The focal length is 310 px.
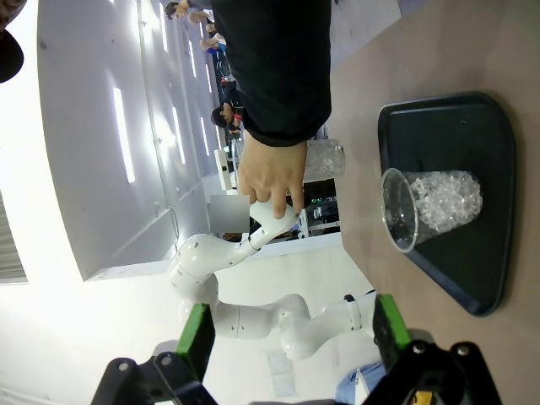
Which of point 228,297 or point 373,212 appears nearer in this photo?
point 373,212

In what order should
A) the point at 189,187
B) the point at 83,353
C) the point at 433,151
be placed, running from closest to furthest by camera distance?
the point at 433,151
the point at 83,353
the point at 189,187

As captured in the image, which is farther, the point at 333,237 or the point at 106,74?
the point at 106,74

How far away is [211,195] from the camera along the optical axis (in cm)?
592.7

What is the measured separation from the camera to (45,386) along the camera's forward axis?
2204 mm

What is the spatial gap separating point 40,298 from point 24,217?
0.73 m

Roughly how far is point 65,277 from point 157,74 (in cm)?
349.0

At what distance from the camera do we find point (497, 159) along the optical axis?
249mm

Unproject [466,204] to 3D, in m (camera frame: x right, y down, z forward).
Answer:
(0.209, -0.009, 0.277)

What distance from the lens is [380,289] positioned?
27.86 inches

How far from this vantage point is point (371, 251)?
734mm

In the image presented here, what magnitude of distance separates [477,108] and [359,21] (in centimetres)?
247.8

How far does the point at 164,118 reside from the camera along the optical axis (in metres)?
4.46

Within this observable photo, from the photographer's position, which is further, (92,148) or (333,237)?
(92,148)

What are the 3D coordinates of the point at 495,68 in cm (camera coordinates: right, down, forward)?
(22.1, -14.1, 21.4)

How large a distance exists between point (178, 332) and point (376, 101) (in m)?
2.09

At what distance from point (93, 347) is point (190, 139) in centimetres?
444.6

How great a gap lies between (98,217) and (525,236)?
2834 mm

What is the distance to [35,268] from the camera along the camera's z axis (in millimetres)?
1948

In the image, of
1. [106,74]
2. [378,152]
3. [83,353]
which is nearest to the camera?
[378,152]

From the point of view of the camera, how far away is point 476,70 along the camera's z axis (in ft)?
0.80

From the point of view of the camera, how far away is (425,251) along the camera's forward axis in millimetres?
450

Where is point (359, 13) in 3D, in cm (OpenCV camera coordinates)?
(75.7, -169.4, 209.8)
